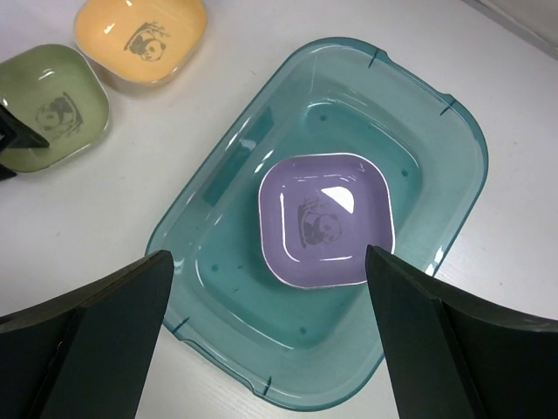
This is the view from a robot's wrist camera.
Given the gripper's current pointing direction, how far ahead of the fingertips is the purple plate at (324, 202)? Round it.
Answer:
About 18 cm
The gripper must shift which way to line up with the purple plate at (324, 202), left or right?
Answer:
Right
